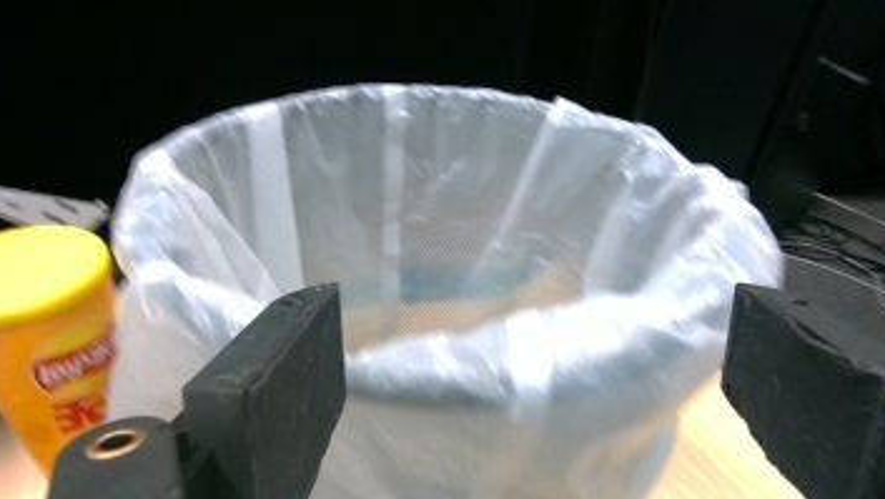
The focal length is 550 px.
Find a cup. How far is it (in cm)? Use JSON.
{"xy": [33, 277], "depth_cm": 24.8}
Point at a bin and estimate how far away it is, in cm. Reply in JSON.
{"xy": [535, 249], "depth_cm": 34.4}
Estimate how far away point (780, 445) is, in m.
0.083
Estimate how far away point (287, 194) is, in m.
0.284
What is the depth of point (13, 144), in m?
0.914
